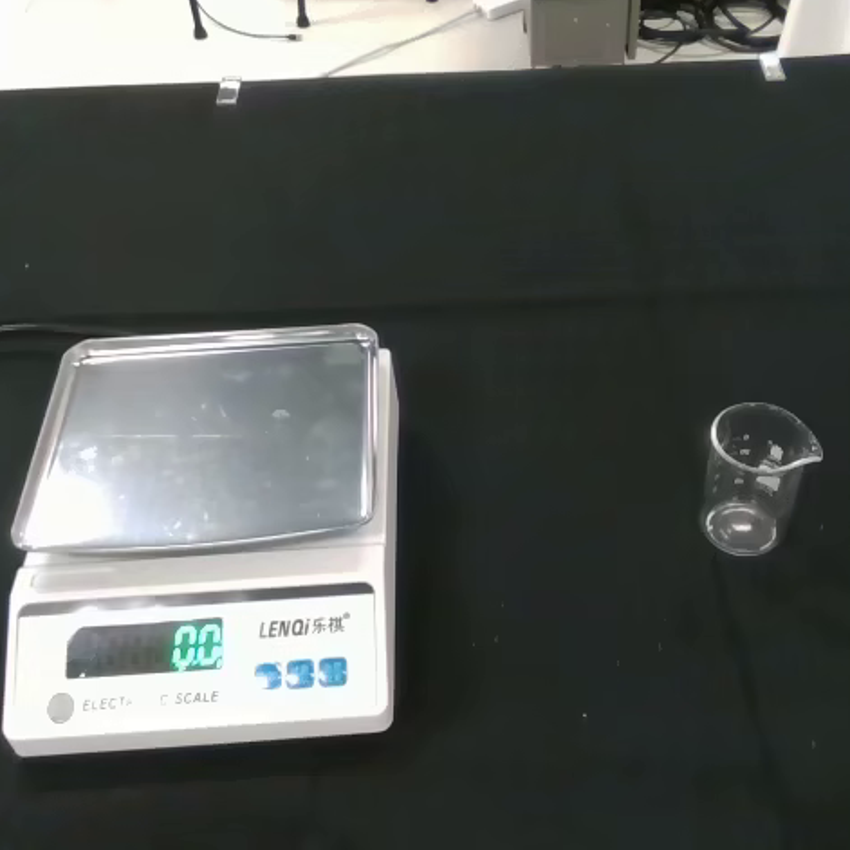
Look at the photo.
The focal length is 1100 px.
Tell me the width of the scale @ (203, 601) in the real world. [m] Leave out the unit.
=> 0.190
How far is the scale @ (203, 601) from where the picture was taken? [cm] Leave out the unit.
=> 56.3
